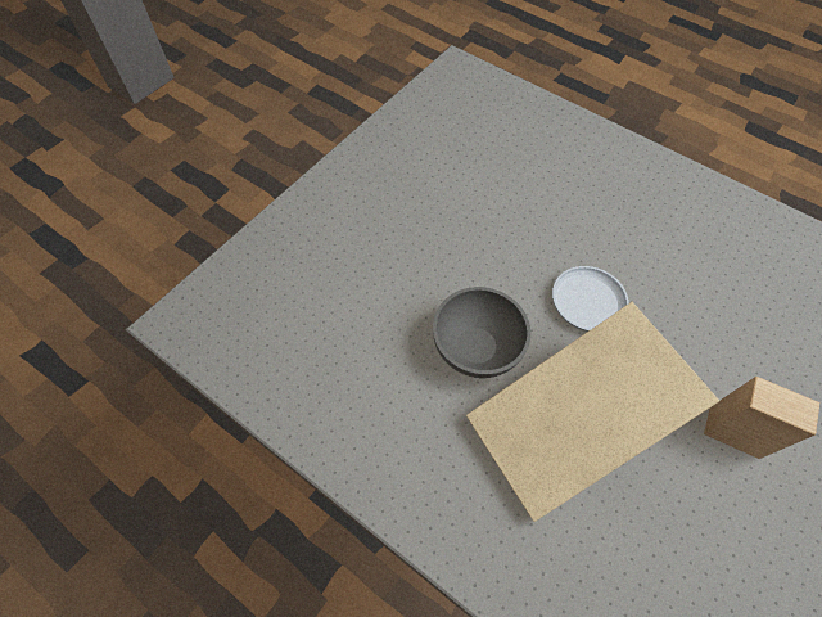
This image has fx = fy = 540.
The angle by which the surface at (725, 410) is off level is 90 degrees.
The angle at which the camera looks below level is 60 degrees.
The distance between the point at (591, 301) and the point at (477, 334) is 12.7 cm.
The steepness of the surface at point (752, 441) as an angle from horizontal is 90 degrees.
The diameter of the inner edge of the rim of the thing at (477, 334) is 8.3 cm.
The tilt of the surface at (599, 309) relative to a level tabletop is 0 degrees.
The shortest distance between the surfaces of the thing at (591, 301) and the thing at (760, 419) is 10.9 cm.
